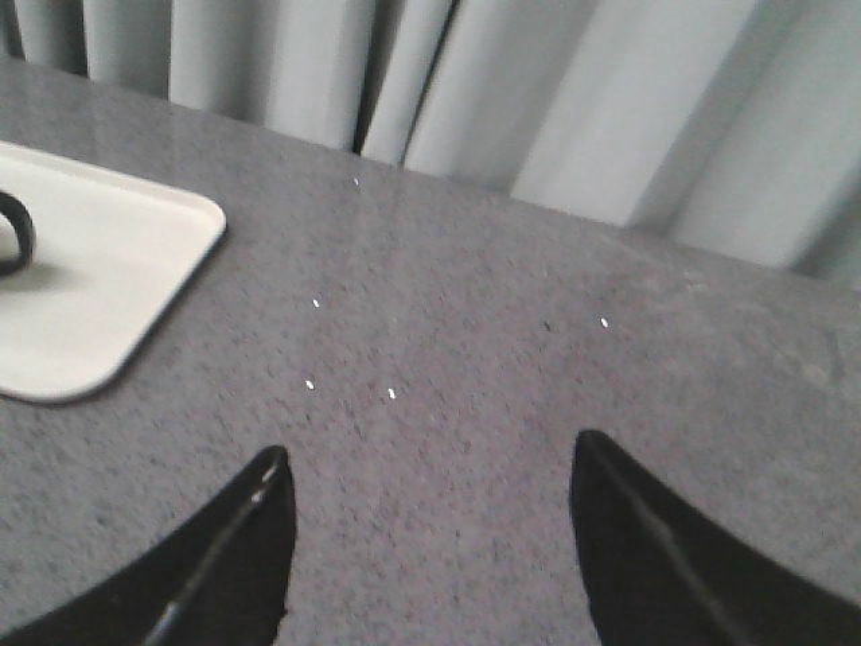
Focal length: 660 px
Prompt: What is the projected distance from the fingertips to the mug located at 22,222 along the approach direction? Give it in centimeters. Round it.
Response: 29

Prompt: left shift needed to align gripper with the mug located at 22,222?
Response: Yep.

